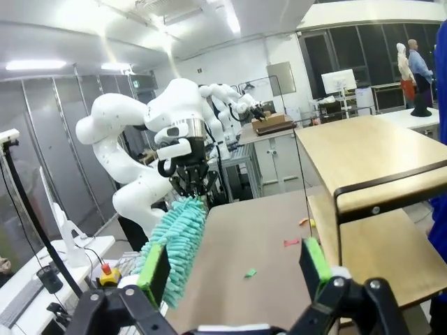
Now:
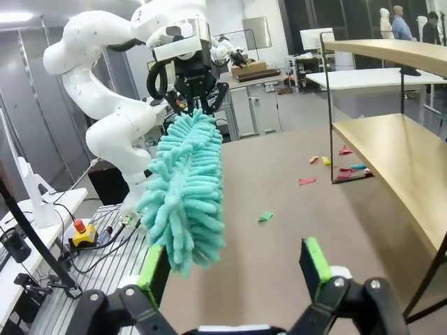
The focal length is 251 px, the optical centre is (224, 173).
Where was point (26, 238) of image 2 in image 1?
[59, 273]
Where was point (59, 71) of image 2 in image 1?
[89, 142]
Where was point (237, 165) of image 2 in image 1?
[238, 226]
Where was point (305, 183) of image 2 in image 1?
[289, 245]
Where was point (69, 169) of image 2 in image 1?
[100, 211]
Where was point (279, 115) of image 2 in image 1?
[301, 162]
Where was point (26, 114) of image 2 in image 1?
[59, 157]
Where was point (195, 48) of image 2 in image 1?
[186, 151]
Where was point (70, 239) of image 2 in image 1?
[97, 278]
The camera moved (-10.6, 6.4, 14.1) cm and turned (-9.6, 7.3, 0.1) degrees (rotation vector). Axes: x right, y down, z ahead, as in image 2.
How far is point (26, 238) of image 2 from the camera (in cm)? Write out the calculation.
In image 1: (59, 273)
Lens distortion: too large to triangulate
Depth by eye ≈ 74.1 cm
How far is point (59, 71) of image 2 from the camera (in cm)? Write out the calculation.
In image 1: (89, 142)
Lens distortion: too large to triangulate
Depth by eye ≈ 62.3 cm
